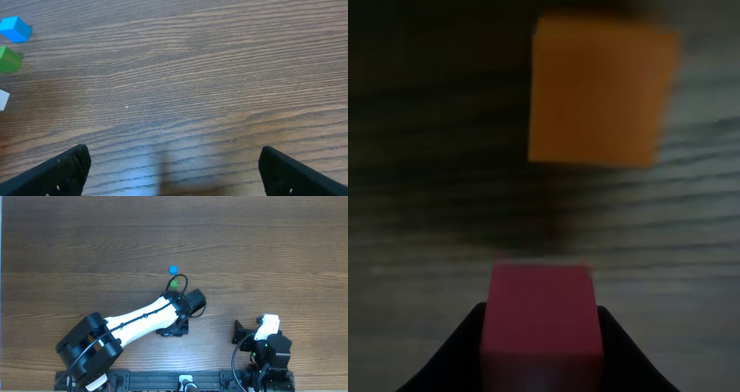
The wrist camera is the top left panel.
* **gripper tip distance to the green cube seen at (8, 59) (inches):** 11.5
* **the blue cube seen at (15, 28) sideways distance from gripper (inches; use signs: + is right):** -9.8
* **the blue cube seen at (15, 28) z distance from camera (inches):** 10.8
